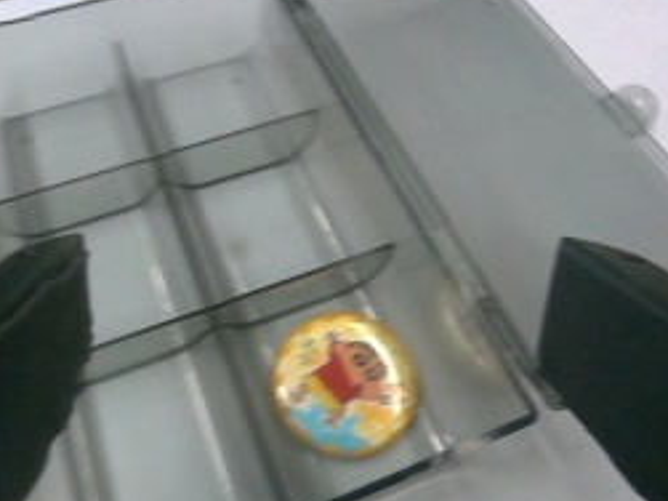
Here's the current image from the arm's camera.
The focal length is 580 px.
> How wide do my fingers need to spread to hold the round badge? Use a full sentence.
To fit around the round badge, the fingers should spread 43 millimeters.
